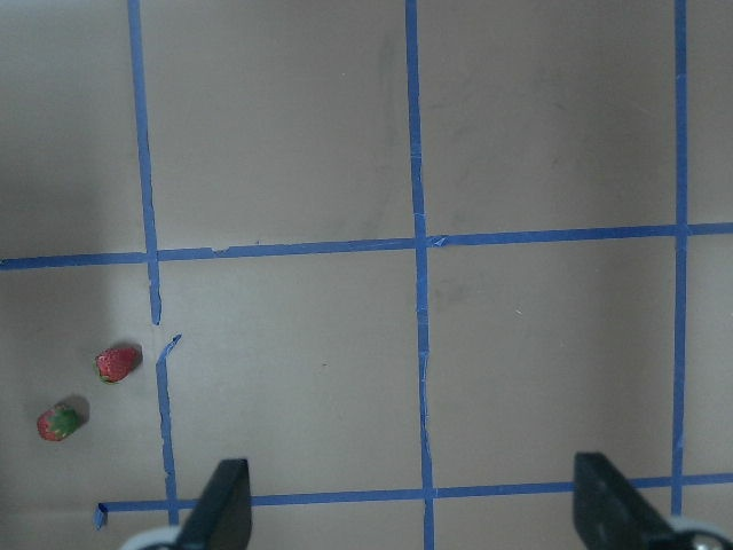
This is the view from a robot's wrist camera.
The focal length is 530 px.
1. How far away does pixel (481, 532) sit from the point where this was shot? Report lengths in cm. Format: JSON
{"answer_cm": 50.8}
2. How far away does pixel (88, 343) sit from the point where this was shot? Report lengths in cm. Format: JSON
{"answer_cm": 49.1}
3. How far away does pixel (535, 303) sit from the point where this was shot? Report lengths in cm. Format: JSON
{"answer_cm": 48.7}
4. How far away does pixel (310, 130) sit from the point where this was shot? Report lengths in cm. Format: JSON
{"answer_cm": 47.2}
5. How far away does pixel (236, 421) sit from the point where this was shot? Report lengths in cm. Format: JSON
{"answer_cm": 49.8}
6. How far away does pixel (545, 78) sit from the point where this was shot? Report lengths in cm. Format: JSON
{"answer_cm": 46.7}
